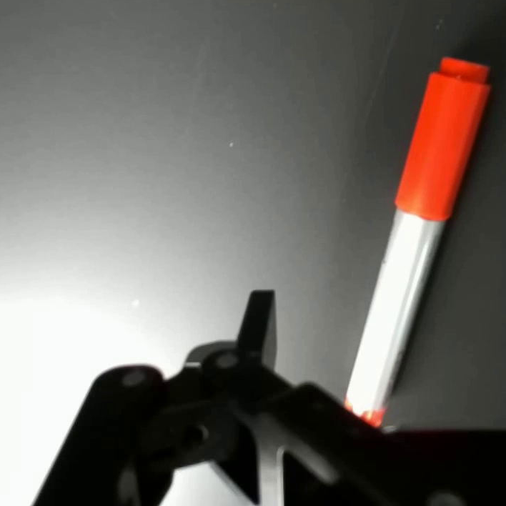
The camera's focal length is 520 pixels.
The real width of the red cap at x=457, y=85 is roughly 1.8 centimeters.
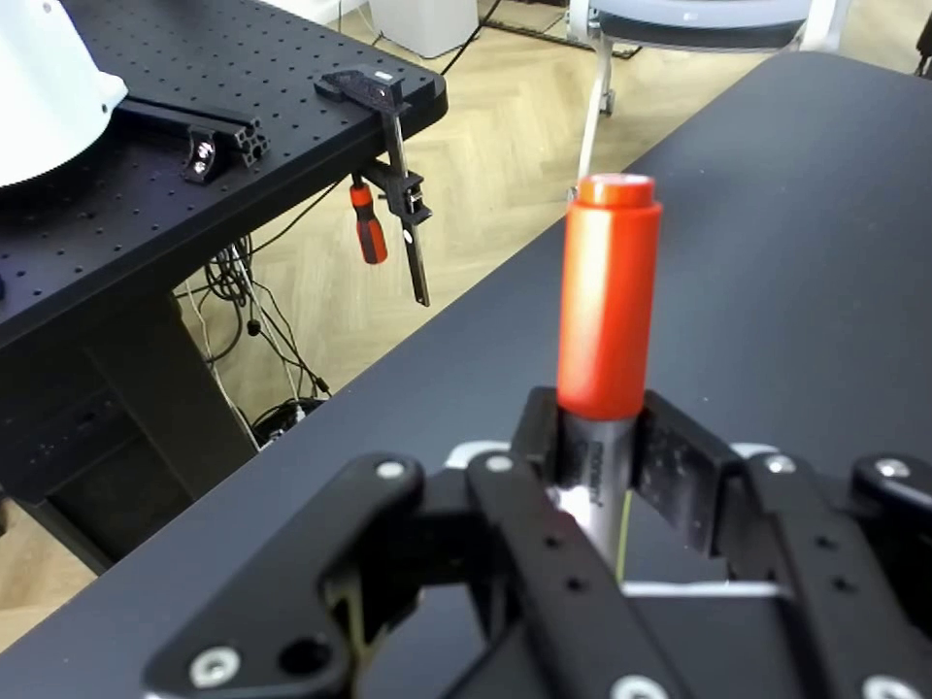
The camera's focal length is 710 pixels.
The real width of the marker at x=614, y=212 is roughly 1.8 centimeters.
